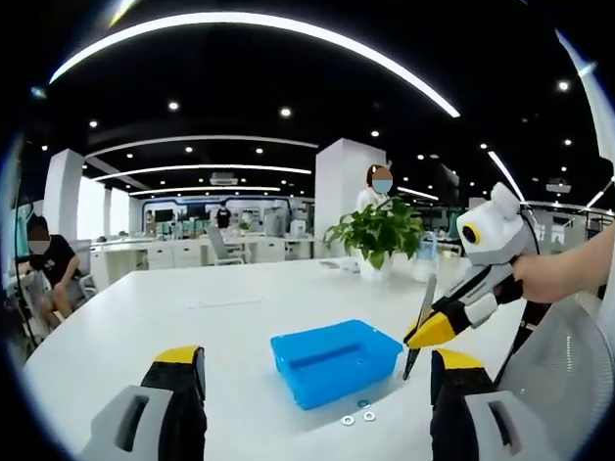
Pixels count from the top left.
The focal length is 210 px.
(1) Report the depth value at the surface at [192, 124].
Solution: ~8.7 ft.
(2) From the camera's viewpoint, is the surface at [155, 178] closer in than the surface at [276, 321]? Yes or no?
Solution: No.
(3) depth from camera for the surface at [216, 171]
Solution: ~15.4 ft.
